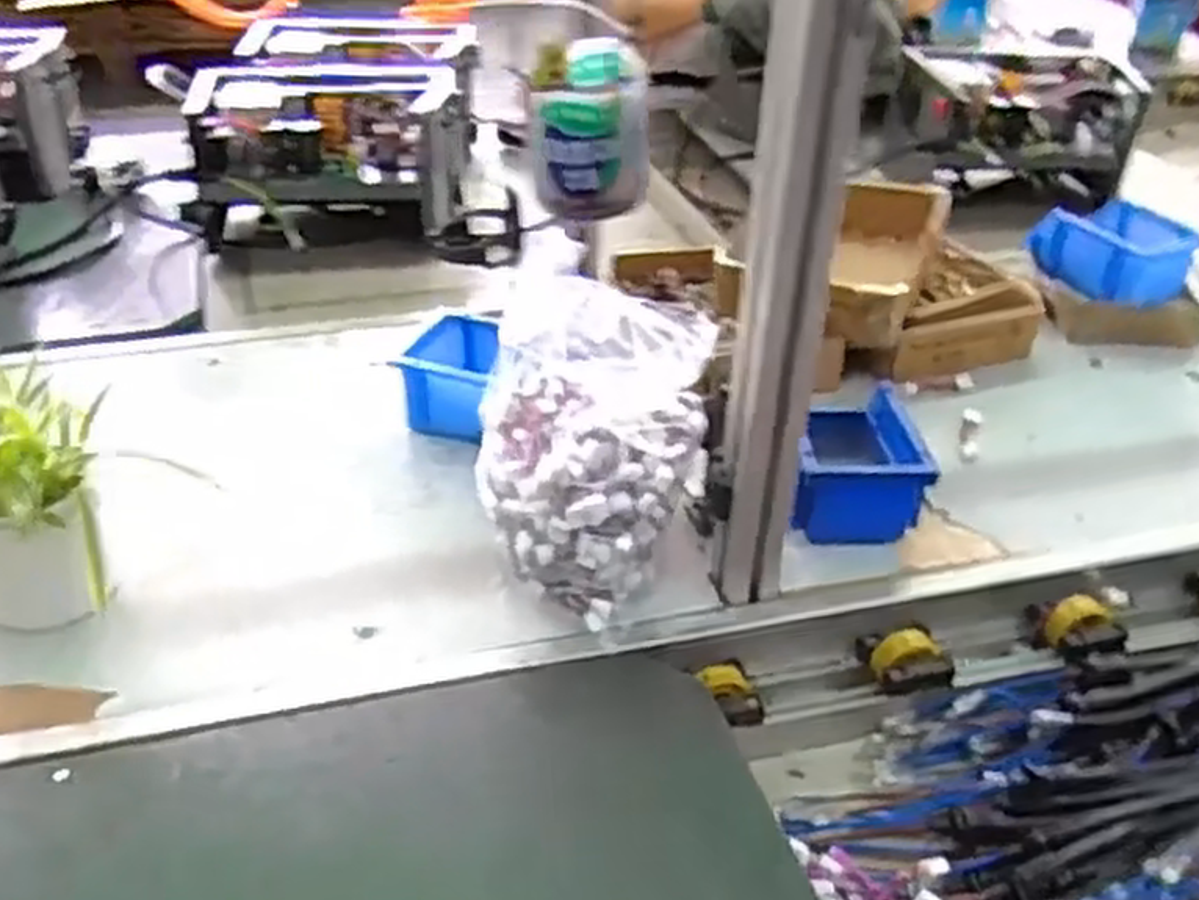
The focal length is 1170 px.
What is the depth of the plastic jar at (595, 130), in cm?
59.0
